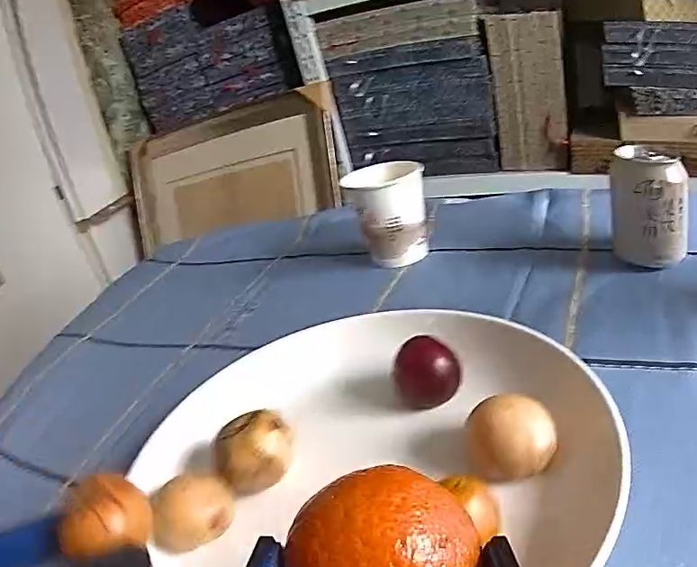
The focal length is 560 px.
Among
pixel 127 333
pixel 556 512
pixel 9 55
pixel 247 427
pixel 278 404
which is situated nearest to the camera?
pixel 556 512

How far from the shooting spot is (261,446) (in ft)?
0.876

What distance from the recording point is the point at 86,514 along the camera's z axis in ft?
0.527

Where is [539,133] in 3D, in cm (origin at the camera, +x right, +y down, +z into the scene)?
(44.5, -37.7, 125.2)

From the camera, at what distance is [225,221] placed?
1490 millimetres

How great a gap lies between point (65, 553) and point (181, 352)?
0.314 m

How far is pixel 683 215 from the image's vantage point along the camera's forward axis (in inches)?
15.00

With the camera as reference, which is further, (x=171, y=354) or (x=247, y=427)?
(x=171, y=354)

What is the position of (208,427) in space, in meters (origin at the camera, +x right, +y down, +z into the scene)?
(-0.087, 0.085, 0.324)

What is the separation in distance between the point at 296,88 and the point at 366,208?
1013mm

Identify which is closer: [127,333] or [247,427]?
[247,427]

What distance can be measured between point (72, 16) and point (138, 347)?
1397 millimetres

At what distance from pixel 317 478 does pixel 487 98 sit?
45.93 inches

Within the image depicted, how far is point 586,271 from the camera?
0.418 metres

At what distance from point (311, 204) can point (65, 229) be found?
2.324ft

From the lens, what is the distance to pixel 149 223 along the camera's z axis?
1596 mm

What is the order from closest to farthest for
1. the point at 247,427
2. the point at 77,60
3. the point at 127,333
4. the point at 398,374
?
the point at 247,427, the point at 398,374, the point at 127,333, the point at 77,60

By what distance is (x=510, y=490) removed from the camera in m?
0.242

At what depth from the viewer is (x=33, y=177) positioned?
1.350 meters

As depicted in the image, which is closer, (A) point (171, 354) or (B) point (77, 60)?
(A) point (171, 354)

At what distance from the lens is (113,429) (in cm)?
39.5

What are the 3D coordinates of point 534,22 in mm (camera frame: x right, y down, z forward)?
(402, -622, 1129)

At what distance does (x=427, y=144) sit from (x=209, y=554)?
123.9 centimetres
